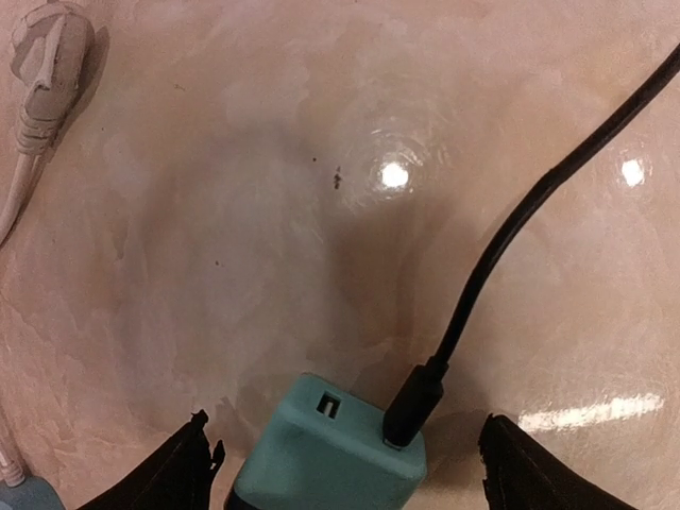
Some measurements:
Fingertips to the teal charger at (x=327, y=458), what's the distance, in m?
Distance is 0.02 m.

